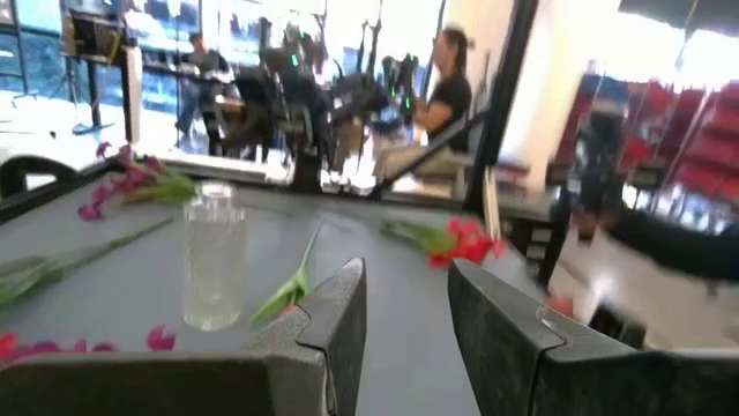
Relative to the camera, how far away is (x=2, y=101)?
3.49 m

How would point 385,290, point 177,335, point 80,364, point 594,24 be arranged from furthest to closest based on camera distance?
point 594,24 → point 385,290 → point 177,335 → point 80,364

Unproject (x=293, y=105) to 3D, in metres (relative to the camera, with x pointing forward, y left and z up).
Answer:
(0.603, 0.128, 0.170)

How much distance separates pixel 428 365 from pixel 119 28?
13.374 ft

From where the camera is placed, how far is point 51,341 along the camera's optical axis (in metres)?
0.31

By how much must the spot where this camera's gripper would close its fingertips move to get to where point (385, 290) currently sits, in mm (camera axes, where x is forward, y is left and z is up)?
(363, -5, -81)

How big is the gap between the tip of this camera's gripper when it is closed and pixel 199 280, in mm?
286

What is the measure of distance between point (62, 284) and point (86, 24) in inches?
156.91

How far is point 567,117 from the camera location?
4266 mm

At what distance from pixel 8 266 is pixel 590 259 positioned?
351.7 centimetres

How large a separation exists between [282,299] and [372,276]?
137 mm

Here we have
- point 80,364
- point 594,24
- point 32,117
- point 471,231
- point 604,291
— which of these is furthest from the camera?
point 594,24

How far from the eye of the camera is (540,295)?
0.53m

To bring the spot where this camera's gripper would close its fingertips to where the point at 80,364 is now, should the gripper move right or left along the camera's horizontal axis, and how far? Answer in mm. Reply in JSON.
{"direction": "left", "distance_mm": 38}

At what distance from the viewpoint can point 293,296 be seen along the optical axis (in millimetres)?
410

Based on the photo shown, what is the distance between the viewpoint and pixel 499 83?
28.46 inches

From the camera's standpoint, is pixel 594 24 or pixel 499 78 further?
pixel 594 24

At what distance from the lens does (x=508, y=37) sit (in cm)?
69.9

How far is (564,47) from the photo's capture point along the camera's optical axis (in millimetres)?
4034

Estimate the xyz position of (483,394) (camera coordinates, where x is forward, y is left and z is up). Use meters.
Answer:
(0.082, -0.024, -0.040)

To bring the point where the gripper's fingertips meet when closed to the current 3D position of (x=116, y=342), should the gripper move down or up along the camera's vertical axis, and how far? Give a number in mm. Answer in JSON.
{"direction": "down", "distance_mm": 94}

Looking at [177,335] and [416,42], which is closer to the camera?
[177,335]

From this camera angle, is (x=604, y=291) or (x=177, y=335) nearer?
(x=177, y=335)

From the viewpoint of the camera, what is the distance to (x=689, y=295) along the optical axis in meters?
2.78

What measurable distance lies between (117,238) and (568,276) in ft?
9.45

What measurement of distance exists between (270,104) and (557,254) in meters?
0.70

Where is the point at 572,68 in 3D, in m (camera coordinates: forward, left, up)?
(4.094, -2.196, 1.573)
